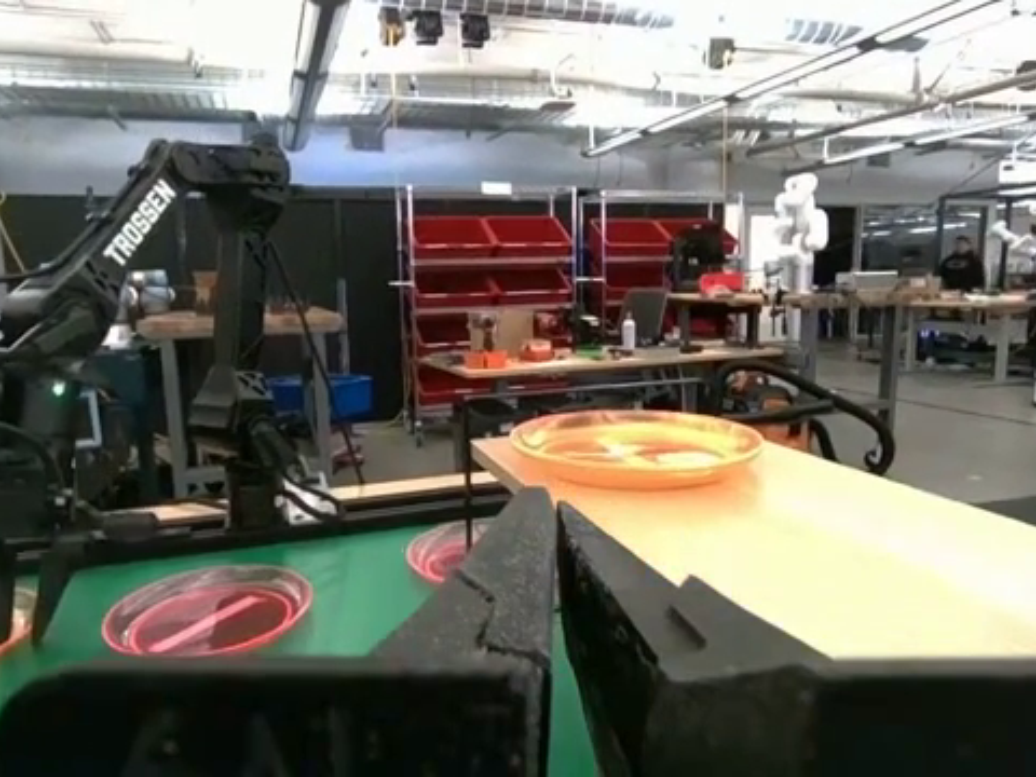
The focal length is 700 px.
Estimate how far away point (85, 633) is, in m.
0.531
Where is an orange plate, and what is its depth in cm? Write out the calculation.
Position in the image: (696, 443)
Edges: (519, 450), (760, 450)
Span in pixels = 760 - 519 = 241 px
Real span ≈ 14.2 cm
Distance = focal length × real span / span in pixels = 700 × 14.2 / 241 = 41.2 cm
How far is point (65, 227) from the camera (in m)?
3.699
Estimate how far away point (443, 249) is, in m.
4.174
